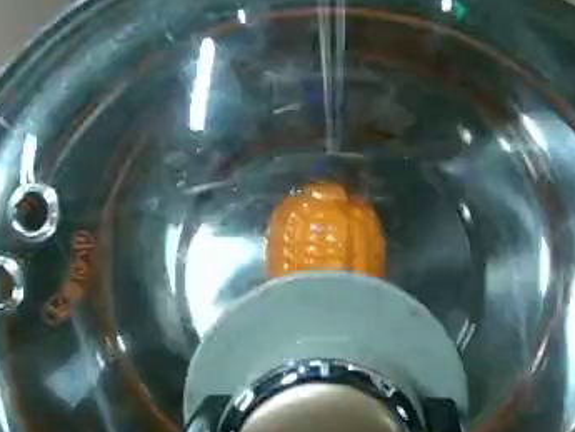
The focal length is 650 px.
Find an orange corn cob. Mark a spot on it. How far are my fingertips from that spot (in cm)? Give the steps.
Where the fingertips would meet: pixel (332, 429), depth ~ 15.6 cm
Orange corn cob: pixel (325, 234), depth ~ 22.1 cm
Ahead = object depth - fingertip depth = 22.1 - 15.6 = 6.5 cm
Right of the fingertips ~ -0.5 cm
Down from the fingertips ~ -4.6 cm
Distance = sqrt(ahead**2 + right**2 + down**2) = sqrt(6.5**2 + (-0.5)**2 + (-4.6)**2) = 8.0 cm
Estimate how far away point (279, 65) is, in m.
0.20
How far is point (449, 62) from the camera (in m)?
0.19
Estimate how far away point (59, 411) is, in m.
0.20
